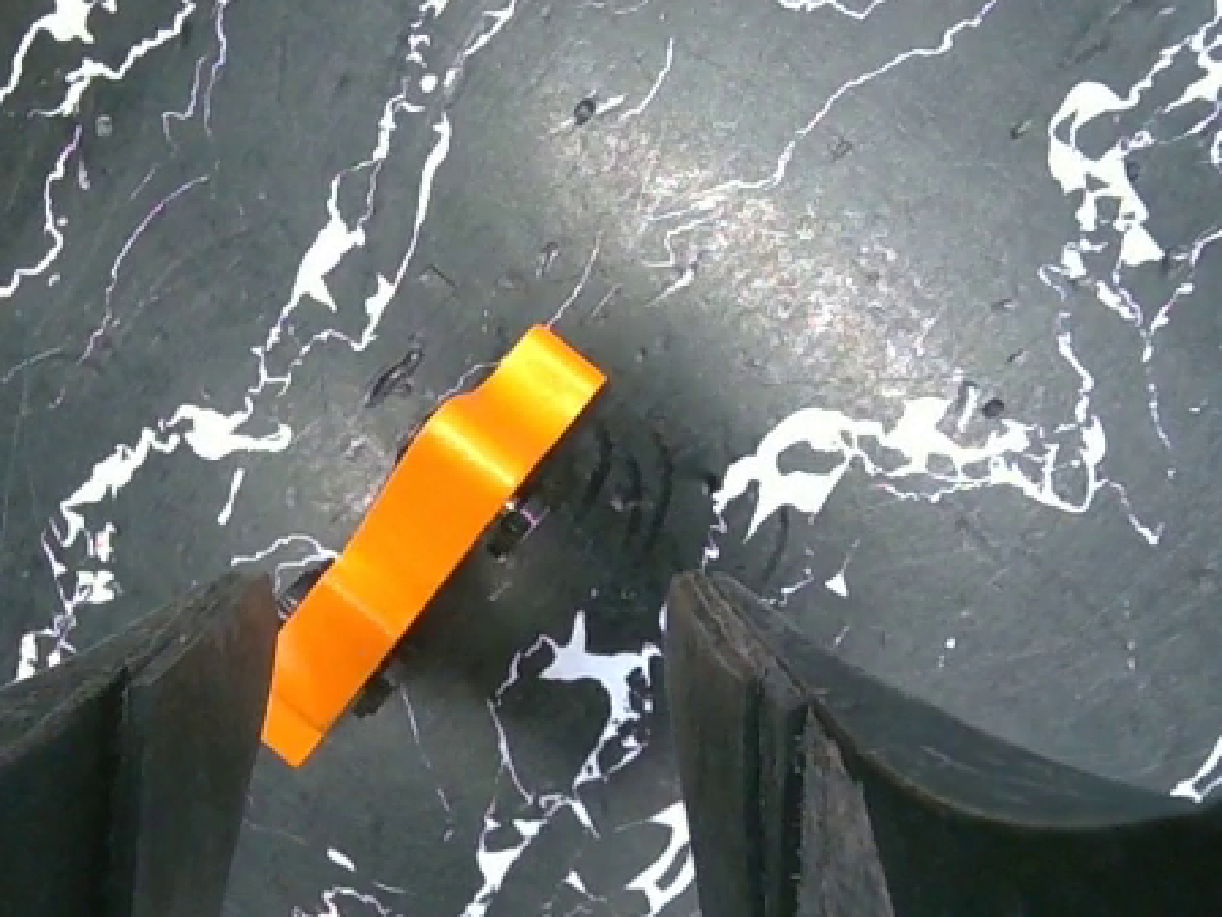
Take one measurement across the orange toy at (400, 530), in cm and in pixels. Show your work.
Actual size ≈ 1.5 cm
Opposite edges: (372, 508), (451, 571)
Size in pixels = √((451 - 372)² + (571 - 508)²) = 101 px
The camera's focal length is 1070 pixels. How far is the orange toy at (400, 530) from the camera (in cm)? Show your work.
Distance = focal length · actual size / size in pixels = 1070 · 1.5 / 101 = 15.9 cm
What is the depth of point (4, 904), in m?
0.074
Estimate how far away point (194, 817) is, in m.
0.114
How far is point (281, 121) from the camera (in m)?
0.192
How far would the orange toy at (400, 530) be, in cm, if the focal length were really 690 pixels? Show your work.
Distance = focal length · actual size / size in pixels = 690 · 1.5 / 101 = 10.2 cm
